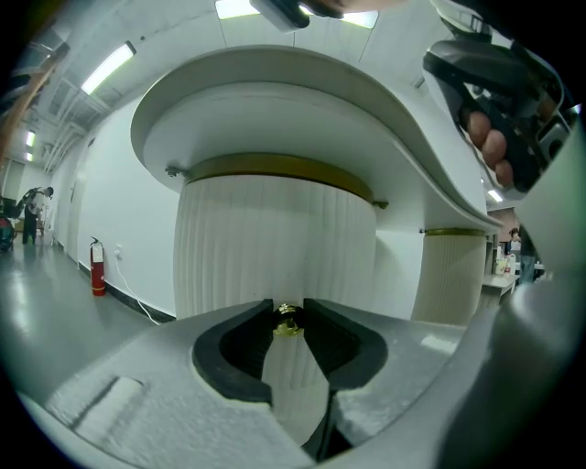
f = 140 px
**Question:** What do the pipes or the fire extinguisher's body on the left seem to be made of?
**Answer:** The extinguisher's body seems to be made of painted metal.

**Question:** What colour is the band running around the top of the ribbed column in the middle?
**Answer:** Gold or brassy brown

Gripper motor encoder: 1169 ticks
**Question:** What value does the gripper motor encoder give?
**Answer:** The gripper motor encoder reads 1169 ticks.

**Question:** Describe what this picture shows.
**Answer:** A fisheye view from a gripper shows its jaws around a small shiny object in front of a pale curved counter with ribbed supports, with a hallway and people in the background.

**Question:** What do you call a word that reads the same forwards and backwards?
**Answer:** A word that reads the same in both directions is called a palindrome.

**Question:** From the camera, how far is the spot at (404, 273) (m)?
**Answer:** Roughly 0.676 meters.

